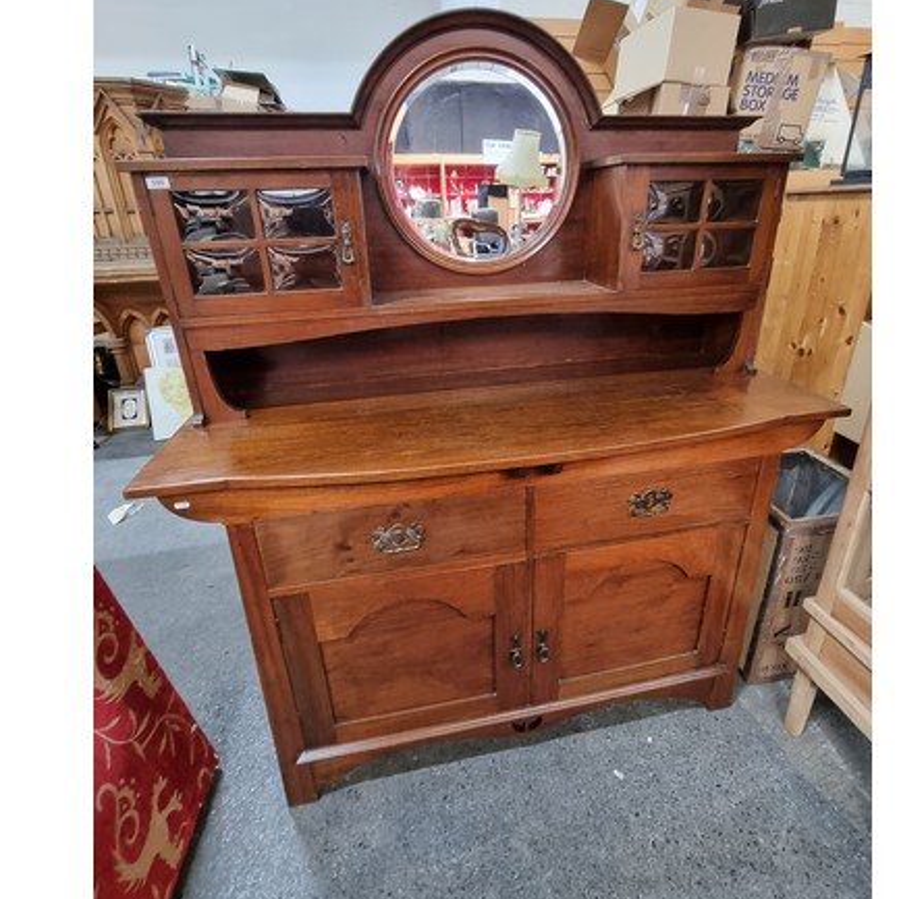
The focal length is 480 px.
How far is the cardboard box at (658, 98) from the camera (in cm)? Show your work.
Edge pixels: (604, 103), (729, 103)
Actual size ≈ 31.6 cm
Size in the image = 729 − 604 = 125 px
Distance = focal length × actual size / size in the image = 480 × 31.6 / 125 = 121.3 cm
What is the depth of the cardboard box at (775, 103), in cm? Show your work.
Edge pixels: (780, 45), (780, 149)
Actual size ≈ 29.0 cm
Size in the image = 149 − 45 = 104 px
Distance = focal length × actual size / size in the image = 480 × 29.0 / 104 = 133.8 cm
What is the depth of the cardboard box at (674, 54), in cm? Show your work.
Edge pixels: (617, 58), (736, 41)
Actual size ≈ 30.0 cm
Size in the image = √((736 − 617)² + (58 − 41)²) = 120 px
Distance = focal length × actual size / size in the image = 480 × 30.0 / 120 = 120.0 cm
